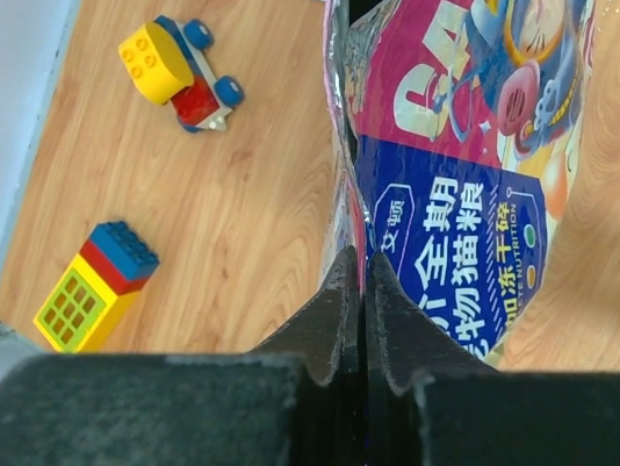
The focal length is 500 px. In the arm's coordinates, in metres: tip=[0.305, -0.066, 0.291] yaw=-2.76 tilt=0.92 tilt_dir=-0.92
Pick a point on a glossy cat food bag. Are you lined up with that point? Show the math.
Glossy cat food bag: at (459, 16)
Going straight down, the gripper lands at: (478, 219)
Error right in the picture: about 0.025 m, ignoring height (the point only appears left of the landing spot because of the viewpoint)
Error up in the picture: about 0.074 m
Picture right, in the arm's axes = (cos(yaw), sin(yaw)) = (cos(-2.76), sin(-2.76)) = (-0.928, -0.372)
Picture up, in the arm's axes = (-sin(yaw), cos(yaw)) = (0.372, -0.928)
Move = error right * picture right + error up * picture up = 0.025 * (-0.928, -0.372) + 0.074 * (0.372, -0.928) = (0.004, -0.078) m
Goal = tip + move = (0.305, -0.066) + (0.004, -0.078) = (0.309, -0.144) m
Length of the move = sqrt(0.004^2 + (-0.078)^2) = 0.078 m
Lined up (within 0.02 m)? 0.078 >= 0.02, so no
